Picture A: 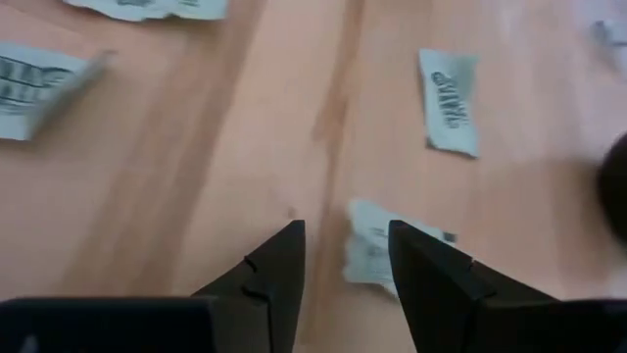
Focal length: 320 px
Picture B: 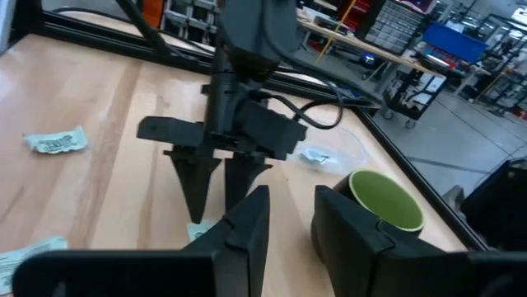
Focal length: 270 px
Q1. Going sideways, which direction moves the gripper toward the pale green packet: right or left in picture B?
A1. Left.

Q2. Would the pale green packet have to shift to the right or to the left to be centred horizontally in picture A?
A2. Left.

